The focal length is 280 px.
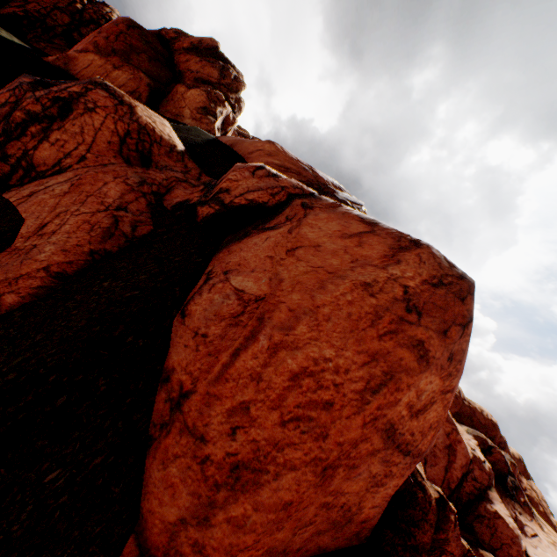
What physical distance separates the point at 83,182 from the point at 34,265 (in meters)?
2.23

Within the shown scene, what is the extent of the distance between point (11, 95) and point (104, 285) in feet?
19.8

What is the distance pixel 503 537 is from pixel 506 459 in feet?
38.3

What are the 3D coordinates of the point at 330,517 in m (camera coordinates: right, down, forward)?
(0.61, 2.77, 3.25)

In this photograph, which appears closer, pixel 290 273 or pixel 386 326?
pixel 386 326

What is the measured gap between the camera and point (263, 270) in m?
4.11

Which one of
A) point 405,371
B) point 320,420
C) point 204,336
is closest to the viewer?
point 320,420

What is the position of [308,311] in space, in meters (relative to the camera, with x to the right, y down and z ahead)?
(0.36, 0.38, 3.27)

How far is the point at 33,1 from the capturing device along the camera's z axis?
2807 centimetres

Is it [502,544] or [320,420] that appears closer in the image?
[320,420]

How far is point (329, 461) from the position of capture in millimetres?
2848

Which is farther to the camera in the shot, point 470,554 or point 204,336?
point 470,554

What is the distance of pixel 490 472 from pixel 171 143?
46.7 m

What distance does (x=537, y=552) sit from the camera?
3002 centimetres

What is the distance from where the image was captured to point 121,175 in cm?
588

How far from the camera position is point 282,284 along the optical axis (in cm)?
369

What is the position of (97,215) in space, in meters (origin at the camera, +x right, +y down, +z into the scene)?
(-3.20, -1.11, 4.97)

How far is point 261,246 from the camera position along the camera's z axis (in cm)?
465

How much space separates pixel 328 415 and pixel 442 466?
3909 cm

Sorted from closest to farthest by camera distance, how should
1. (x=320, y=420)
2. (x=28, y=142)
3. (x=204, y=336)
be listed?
1. (x=320, y=420)
2. (x=204, y=336)
3. (x=28, y=142)

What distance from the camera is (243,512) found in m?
2.74

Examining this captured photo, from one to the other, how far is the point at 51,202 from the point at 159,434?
4856 mm

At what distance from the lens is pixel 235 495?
2.83 meters
